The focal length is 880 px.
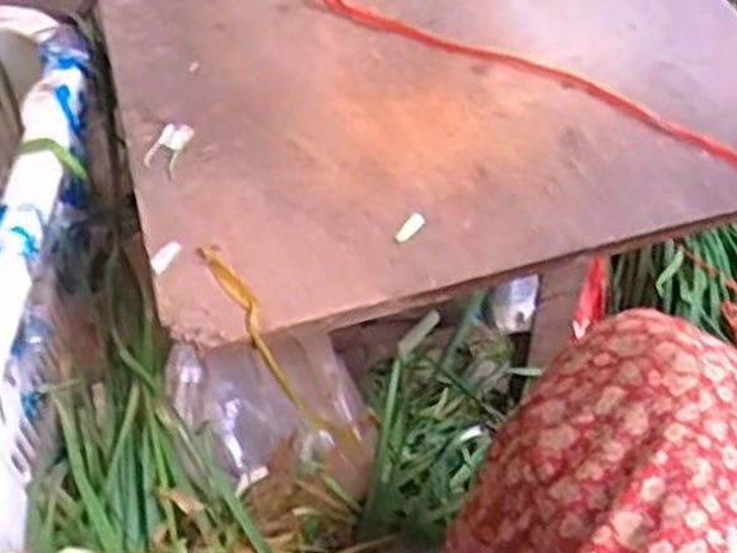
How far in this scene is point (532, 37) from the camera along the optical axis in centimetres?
59.7

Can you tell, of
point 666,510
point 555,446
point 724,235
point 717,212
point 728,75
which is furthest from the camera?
point 724,235

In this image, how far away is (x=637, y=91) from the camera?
1.864 feet

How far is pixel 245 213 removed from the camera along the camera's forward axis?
0.518m

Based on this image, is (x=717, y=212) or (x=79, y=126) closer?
(x=717, y=212)

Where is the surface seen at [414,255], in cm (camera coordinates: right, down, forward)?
(2.6, -1.2, 49.2)

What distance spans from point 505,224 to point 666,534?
0.667 feet

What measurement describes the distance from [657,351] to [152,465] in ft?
1.101

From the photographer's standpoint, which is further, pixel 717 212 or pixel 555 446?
pixel 717 212

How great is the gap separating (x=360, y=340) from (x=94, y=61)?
0.905ft

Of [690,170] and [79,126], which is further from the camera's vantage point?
[79,126]

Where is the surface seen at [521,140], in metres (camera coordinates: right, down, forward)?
(0.094, -0.083, 0.541)

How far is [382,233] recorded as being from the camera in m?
0.504

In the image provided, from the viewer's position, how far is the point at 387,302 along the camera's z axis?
1.572 feet

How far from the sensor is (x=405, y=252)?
19.45 inches

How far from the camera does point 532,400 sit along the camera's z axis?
44.8 centimetres

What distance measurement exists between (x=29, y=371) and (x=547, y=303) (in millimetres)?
380

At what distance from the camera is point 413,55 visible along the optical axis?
59.5cm

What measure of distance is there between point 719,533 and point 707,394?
0.062 metres

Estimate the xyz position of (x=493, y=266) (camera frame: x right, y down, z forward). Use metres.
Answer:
(0.069, -0.005, 0.486)

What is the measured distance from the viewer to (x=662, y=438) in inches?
15.14

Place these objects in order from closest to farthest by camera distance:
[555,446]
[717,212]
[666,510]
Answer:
[666,510] → [555,446] → [717,212]

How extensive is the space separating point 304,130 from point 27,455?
0.274 meters
